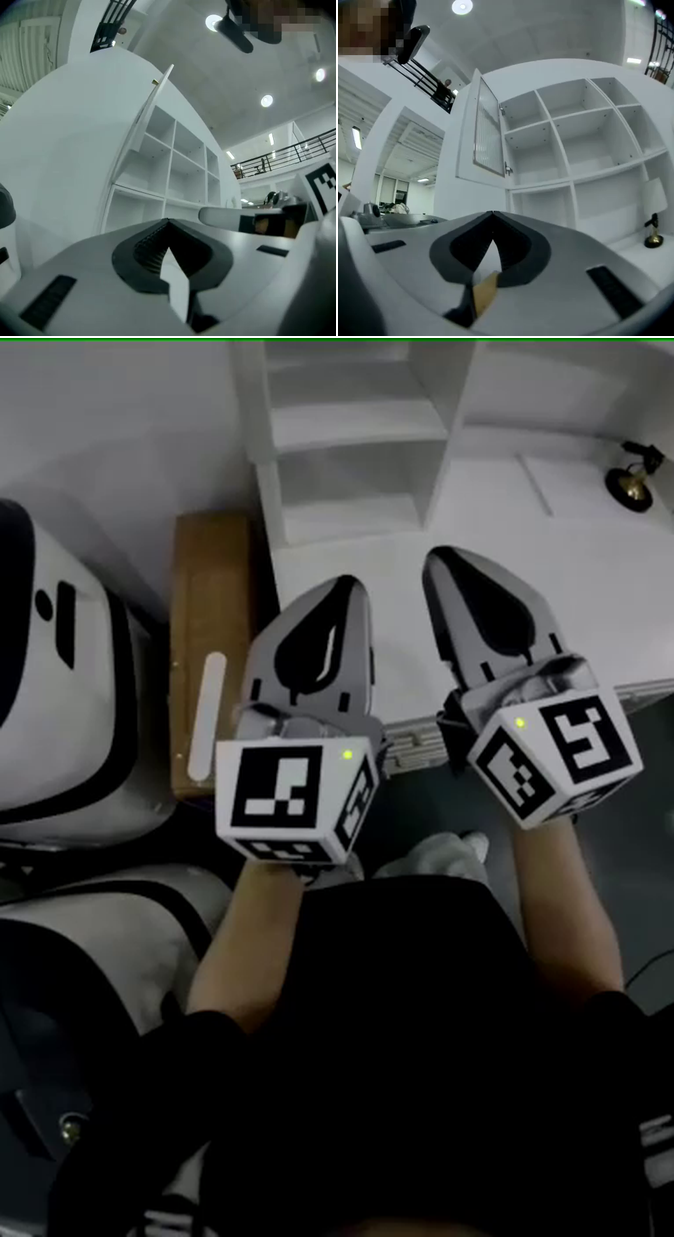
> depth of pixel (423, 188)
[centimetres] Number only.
484.2
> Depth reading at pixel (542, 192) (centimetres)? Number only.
62.8
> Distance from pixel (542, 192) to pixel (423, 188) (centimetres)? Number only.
690.3
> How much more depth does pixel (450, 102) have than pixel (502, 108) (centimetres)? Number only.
130.4
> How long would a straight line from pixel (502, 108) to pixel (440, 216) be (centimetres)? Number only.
131.6
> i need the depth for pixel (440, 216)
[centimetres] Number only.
98.2
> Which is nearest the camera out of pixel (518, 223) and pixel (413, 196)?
pixel (518, 223)
